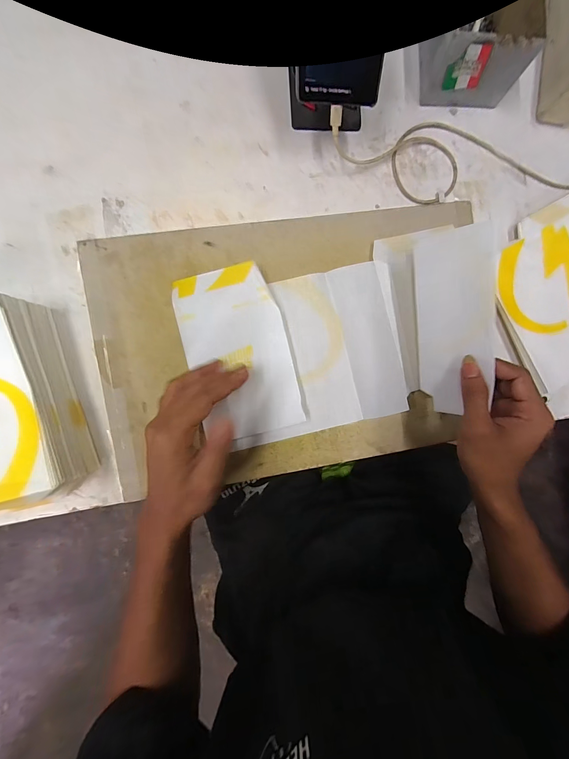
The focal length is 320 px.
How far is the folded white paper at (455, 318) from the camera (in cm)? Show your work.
Opposite edges: (455, 228), (455, 415)
True span ~ 17.7 cm
Span in the image = 415 - 228 = 187 px
Distance from the camera = focal length * true span / span in the image = 320 * 17.7 / 187 = 30.3 cm
